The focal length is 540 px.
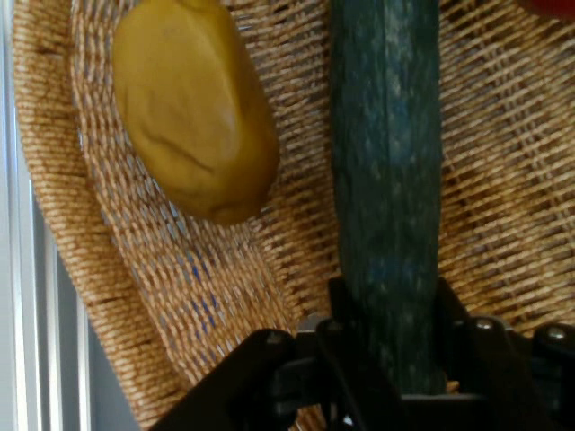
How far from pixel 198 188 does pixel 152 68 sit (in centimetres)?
4.6

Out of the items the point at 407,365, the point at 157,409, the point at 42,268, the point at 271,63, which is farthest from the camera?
the point at 42,268

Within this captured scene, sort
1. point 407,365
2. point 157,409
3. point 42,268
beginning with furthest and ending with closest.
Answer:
point 42,268 → point 157,409 → point 407,365

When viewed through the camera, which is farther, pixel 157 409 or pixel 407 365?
pixel 157 409

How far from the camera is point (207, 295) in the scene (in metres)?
0.23

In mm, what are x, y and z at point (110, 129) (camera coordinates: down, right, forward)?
(-35, -73, 223)

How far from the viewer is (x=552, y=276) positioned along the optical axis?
213mm

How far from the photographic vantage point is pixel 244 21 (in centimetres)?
23.6

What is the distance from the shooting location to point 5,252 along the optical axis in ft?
1.11

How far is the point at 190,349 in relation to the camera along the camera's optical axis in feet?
0.72

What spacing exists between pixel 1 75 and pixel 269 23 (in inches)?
7.33

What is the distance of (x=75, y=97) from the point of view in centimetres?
21.6

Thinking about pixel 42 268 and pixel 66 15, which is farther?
pixel 42 268

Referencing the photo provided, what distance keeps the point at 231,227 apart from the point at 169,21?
0.09m

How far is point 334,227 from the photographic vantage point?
0.777 feet

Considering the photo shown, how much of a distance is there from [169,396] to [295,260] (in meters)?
0.08

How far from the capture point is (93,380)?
1.130ft

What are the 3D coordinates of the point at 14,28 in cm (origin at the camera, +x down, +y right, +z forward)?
(-6.7, -9.8, 19.7)

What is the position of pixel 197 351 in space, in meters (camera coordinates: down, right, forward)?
(0.056, -0.037, 0.222)

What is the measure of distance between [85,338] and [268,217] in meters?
0.17

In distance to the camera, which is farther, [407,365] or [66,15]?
[66,15]

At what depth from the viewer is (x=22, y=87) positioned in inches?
7.90

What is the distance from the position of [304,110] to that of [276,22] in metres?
0.04
